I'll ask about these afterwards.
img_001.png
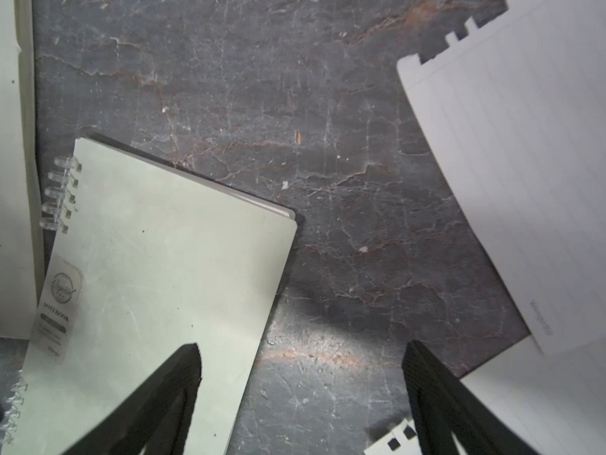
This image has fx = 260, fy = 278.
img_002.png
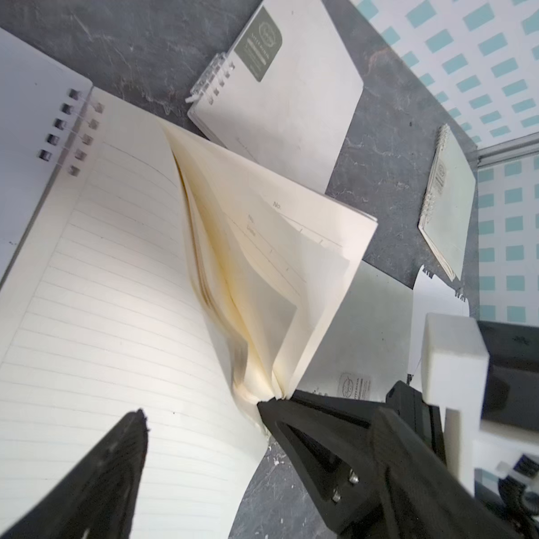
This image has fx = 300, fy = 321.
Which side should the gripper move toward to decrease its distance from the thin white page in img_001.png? right
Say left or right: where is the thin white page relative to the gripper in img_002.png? left
